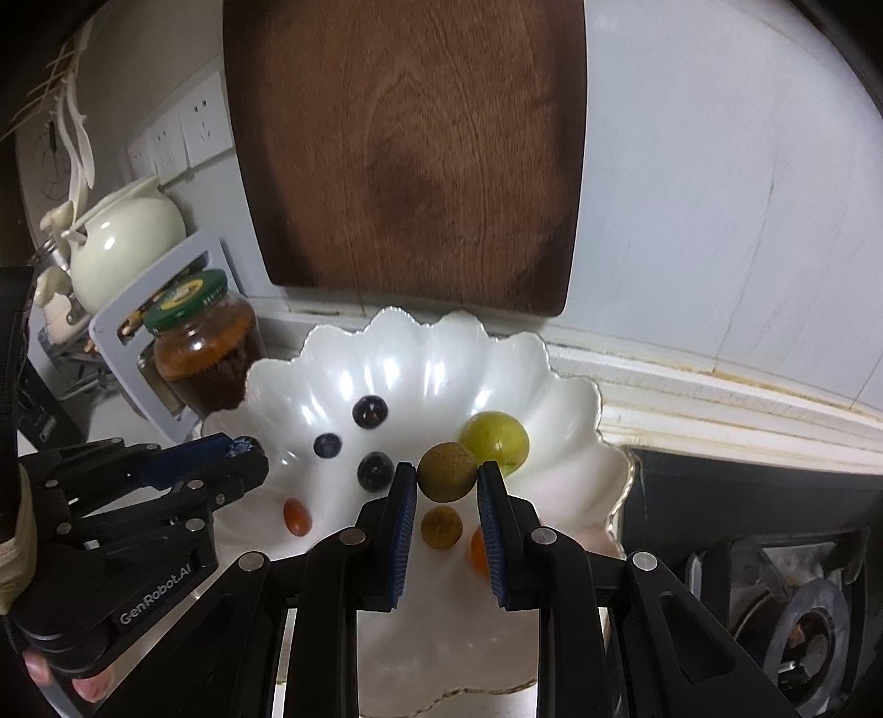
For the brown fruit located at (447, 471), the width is 2cm.
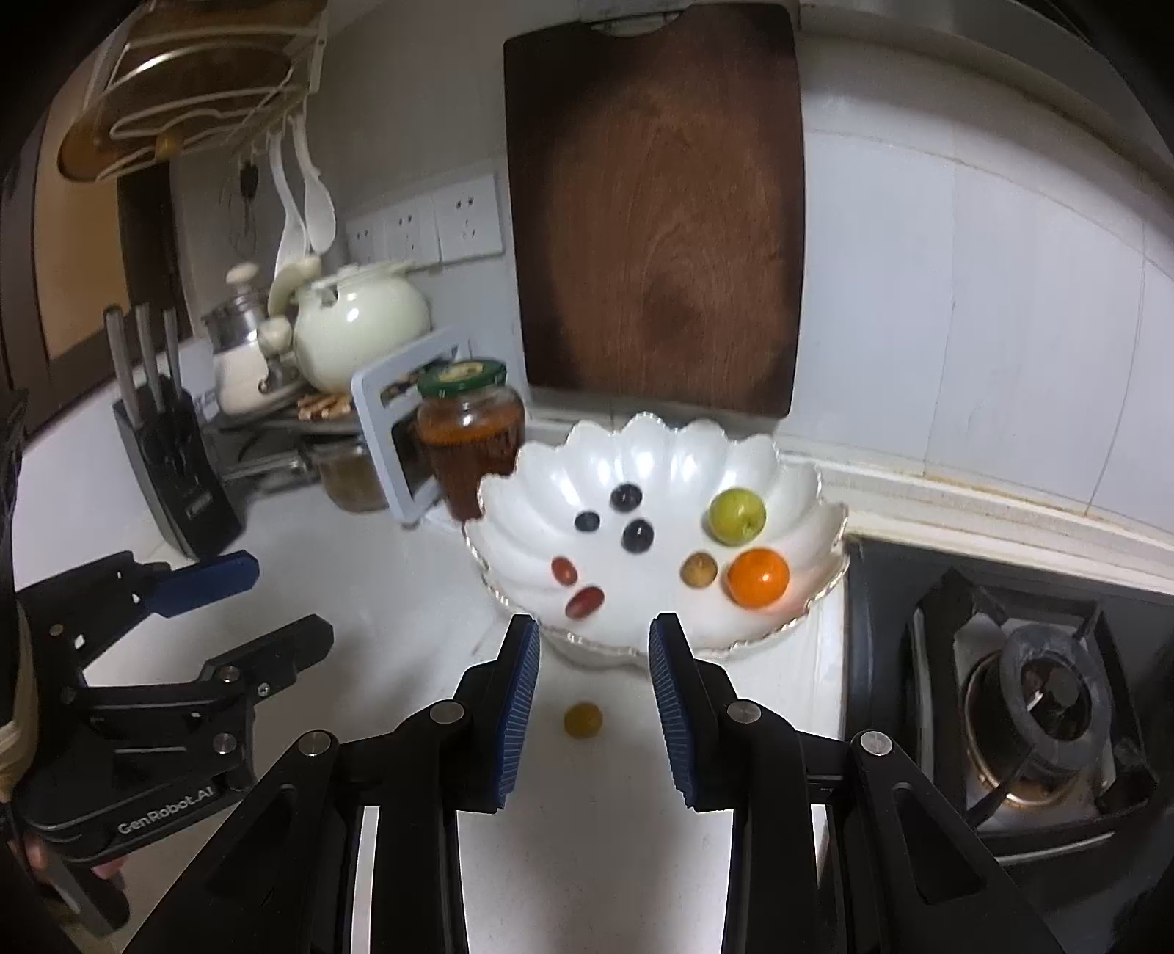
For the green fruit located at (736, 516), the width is 5cm.
